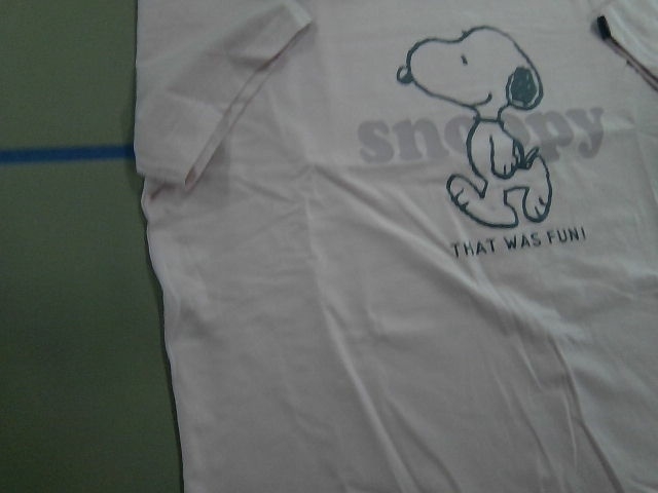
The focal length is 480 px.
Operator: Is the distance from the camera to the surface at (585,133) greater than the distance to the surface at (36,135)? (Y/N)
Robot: Y
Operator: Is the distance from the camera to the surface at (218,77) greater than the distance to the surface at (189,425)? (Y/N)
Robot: Y
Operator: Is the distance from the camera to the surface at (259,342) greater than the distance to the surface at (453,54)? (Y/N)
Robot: N
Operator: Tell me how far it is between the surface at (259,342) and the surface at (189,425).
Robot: 6.3 cm
